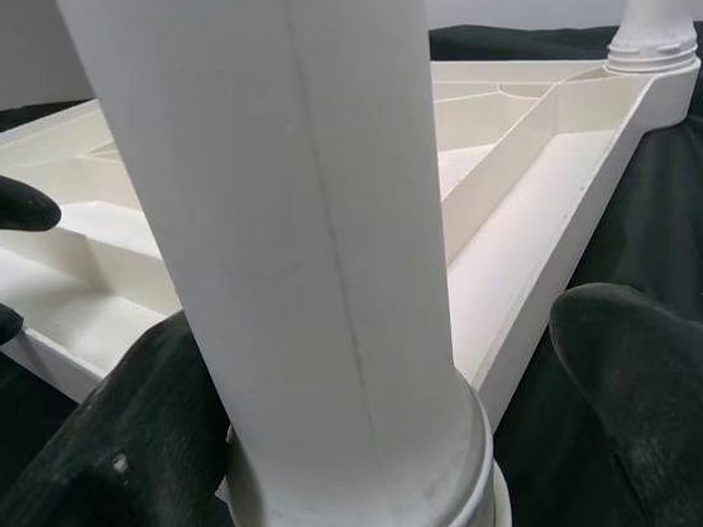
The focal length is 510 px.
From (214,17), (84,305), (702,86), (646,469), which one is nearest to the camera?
(214,17)

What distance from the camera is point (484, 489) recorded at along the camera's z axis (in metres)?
0.075

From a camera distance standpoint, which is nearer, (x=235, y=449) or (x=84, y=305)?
(x=235, y=449)

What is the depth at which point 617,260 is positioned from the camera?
7.80 inches

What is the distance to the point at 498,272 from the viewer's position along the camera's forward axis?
7.49 inches

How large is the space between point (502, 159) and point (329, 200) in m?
0.193

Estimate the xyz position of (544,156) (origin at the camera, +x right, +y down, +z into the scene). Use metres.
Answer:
(0.104, -0.058, 0.275)

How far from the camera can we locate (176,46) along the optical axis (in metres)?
0.049

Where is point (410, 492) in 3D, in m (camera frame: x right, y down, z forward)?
(0.008, 0.030, 0.068)

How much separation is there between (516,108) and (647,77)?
0.071 metres

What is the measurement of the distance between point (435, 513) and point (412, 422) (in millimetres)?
14

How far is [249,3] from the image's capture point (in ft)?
0.154

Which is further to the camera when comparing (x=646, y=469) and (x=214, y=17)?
(x=646, y=469)

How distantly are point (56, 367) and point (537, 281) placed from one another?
6.16 inches

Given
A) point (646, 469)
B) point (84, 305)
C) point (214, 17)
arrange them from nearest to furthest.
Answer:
point (214, 17), point (646, 469), point (84, 305)

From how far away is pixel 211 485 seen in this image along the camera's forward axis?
71mm

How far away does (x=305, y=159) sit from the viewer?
52mm

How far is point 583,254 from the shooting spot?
0.205 metres

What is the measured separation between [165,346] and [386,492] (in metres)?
0.035

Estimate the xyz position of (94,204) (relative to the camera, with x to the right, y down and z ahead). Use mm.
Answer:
(-163, -38, 330)

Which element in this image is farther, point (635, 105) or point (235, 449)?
point (635, 105)

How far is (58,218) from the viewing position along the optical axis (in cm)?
23.1
